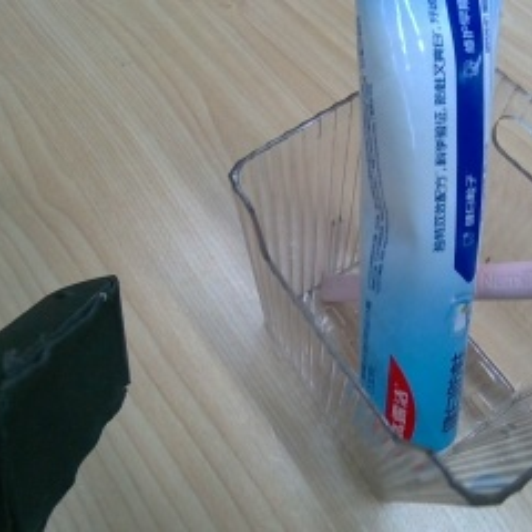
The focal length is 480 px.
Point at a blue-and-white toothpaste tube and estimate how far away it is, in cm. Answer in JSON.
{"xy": [426, 38], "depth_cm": 12.4}
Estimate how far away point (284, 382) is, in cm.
21.7
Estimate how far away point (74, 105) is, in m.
0.299
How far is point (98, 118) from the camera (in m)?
0.294
